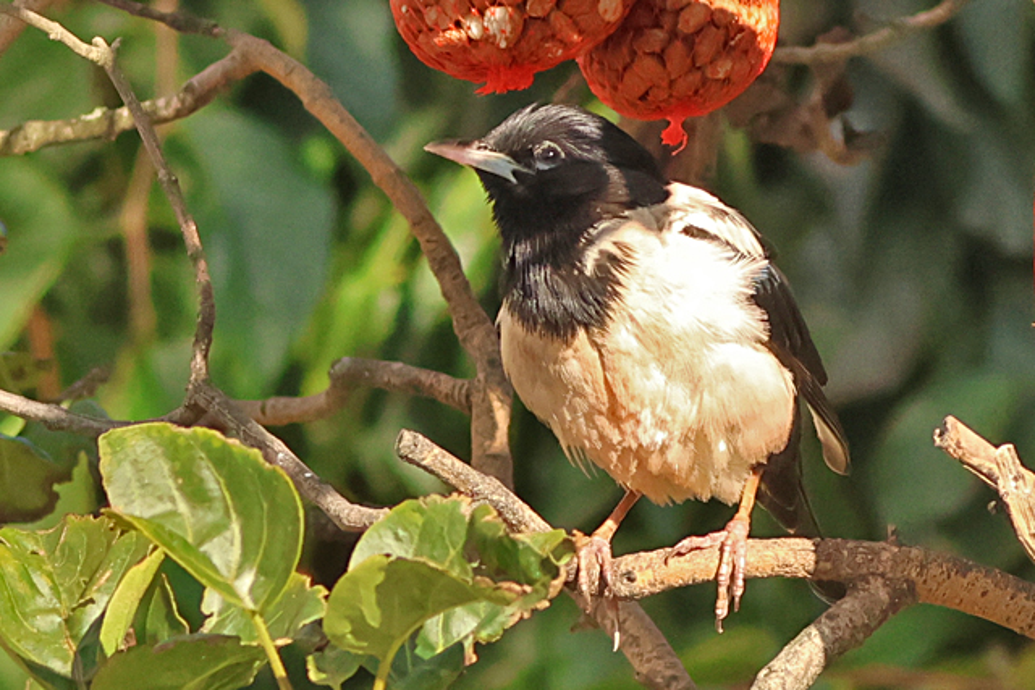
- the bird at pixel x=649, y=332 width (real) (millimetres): 76
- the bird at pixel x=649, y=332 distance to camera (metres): 0.46
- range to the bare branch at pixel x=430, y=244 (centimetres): 49
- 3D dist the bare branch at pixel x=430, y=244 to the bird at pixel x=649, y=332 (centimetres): 7
